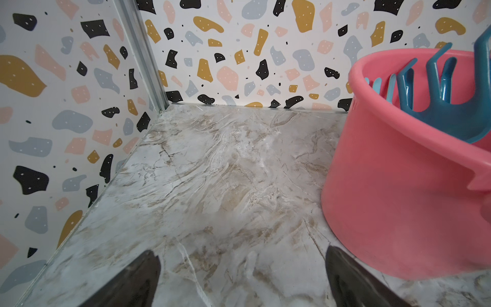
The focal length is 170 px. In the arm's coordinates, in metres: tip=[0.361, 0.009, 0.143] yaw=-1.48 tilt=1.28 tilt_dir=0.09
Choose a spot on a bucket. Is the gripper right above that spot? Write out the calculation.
Bucket: pixel (406, 200)
Where the gripper would land: (242, 305)
Error right in the image ≈ 0.128 m
Error up in the image ≈ 0.043 m
Image right, in the arm's axes = (cos(yaw), sin(yaw)) = (cos(-1.48), sin(-1.48)) = (0.091, -0.996)
Image up, in the arm's axes = (-sin(yaw), cos(yaw)) = (0.996, 0.091)
Move = error right × image right + error up × image up = 0.128 × (0.091, -0.996) + 0.043 × (0.996, 0.091) = (0.054, -0.124) m
Target = tip + move = (0.361, 0.009) + (0.054, -0.124) = (0.415, -0.115) m
Length of the move = √(0.054² + (-0.124)²) = 0.135 m
Lined up (within 0.02 m)? 0.135 ≥ 0.02, so no
